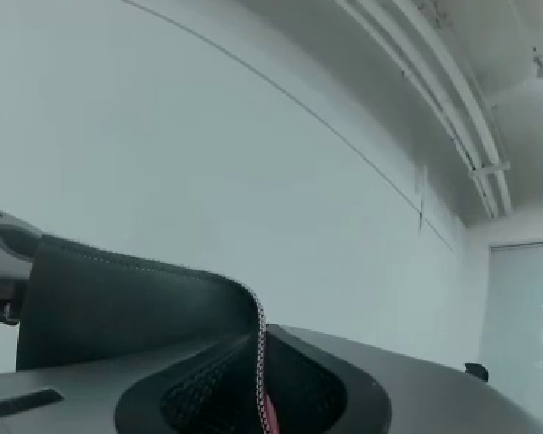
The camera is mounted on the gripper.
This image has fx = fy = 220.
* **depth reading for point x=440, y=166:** 6.4 feet
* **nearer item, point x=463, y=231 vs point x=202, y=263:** Point x=202, y=263
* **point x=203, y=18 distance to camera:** 2.6 feet
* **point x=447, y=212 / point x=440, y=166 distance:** 1.6 feet
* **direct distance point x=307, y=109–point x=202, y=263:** 2.8 feet
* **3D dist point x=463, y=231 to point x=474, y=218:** 1.0 feet
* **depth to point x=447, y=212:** 6.3 feet
